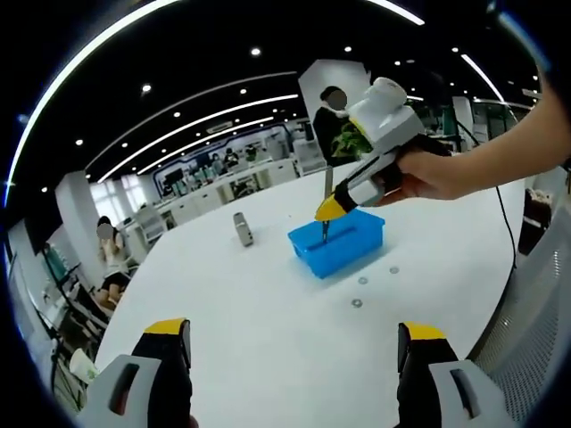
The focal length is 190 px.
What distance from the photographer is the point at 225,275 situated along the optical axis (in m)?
0.406

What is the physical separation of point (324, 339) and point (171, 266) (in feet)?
1.791

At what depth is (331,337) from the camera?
21.2 cm

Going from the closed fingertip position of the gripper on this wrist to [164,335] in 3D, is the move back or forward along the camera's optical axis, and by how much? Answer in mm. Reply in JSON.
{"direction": "back", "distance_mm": 47}

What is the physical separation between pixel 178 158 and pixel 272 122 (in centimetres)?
316.8

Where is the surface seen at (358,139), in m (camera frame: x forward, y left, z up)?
(0.661, -0.249, 0.371)

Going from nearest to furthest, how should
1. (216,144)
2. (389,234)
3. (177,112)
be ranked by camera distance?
1. (389,234)
2. (177,112)
3. (216,144)

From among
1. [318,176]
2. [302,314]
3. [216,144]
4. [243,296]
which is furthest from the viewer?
[216,144]

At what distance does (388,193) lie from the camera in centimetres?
21.8

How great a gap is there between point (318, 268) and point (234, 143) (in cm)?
558.4

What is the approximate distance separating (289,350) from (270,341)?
3.3 cm

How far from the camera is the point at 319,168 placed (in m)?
2.886

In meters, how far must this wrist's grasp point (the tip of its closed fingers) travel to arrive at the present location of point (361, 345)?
0.132

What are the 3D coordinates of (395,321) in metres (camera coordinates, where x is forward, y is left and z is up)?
(0.201, -0.130, -0.117)

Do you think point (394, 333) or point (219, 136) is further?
point (219, 136)

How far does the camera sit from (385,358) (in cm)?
16.2

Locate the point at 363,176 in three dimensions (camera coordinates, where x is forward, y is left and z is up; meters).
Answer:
(0.194, -0.075, 0.062)

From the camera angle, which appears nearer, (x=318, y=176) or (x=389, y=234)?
(x=389, y=234)

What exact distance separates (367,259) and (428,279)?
4.89 inches

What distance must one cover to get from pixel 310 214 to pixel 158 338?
54.5 cm

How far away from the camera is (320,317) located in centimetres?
24.6

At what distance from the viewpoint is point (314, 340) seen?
215mm

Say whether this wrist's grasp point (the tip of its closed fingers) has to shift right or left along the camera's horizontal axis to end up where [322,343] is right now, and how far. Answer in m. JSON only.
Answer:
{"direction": "right", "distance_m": 0.030}

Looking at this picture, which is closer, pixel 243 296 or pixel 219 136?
pixel 243 296

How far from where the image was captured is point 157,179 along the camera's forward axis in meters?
4.662

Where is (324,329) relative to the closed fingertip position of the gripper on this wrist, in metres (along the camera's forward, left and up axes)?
(0.111, -0.034, -0.072)

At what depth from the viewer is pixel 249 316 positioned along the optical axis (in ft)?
0.914
